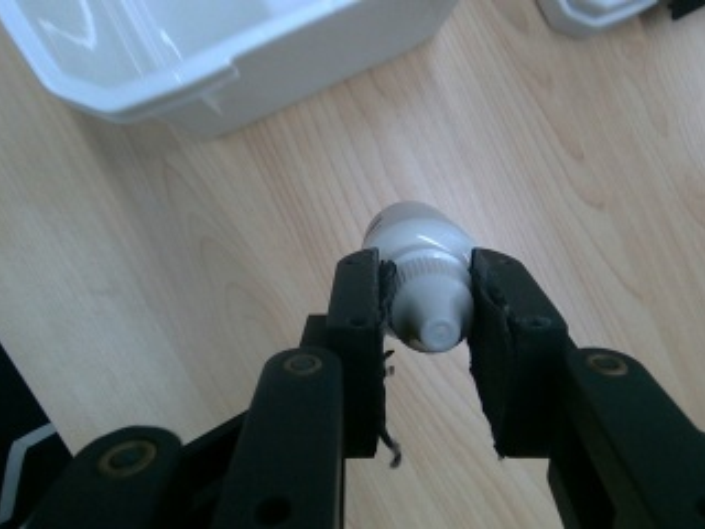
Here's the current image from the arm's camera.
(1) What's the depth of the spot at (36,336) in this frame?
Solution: It's about 27.8 cm away.
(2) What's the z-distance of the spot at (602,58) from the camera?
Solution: Around 27.7 cm.
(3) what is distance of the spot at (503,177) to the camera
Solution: 28.1 cm, roughly.
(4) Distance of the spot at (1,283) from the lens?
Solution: Close to 27.4 cm.
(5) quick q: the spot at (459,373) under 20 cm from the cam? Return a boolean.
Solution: False
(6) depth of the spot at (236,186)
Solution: That's 27.5 cm.
